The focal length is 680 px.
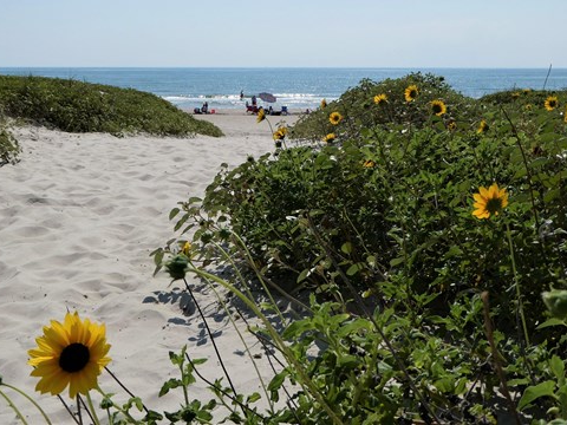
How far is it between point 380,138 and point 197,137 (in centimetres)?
979

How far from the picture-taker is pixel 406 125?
476 cm

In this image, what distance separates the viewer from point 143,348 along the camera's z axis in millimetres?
3277

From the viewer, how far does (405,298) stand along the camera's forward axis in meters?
2.37

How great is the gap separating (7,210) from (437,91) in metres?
7.61

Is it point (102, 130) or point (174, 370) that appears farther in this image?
point (102, 130)

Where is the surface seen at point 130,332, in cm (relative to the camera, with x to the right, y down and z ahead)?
(-78, 61, 349)

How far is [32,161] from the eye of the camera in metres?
7.71

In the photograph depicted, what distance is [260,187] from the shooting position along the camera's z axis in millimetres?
4248

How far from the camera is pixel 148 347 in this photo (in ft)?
10.8

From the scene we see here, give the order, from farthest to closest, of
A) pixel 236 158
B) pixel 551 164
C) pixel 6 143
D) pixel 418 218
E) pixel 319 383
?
pixel 236 158, pixel 6 143, pixel 551 164, pixel 418 218, pixel 319 383

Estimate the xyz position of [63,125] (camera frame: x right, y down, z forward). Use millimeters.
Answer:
(-3648, -1438, 11268)

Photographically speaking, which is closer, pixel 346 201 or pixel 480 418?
pixel 480 418

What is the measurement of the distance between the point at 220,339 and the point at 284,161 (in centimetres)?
138

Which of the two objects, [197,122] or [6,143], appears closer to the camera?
[6,143]

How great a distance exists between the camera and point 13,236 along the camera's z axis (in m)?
4.83

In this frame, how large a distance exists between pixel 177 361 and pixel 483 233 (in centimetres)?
139

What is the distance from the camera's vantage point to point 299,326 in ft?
5.21

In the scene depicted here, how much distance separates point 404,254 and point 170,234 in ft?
9.59

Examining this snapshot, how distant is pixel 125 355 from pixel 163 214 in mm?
2634

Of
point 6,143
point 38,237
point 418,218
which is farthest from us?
point 6,143

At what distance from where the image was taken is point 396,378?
201 cm

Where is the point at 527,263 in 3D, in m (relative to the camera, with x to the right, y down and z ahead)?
(0.95, 0.20, 2.68)
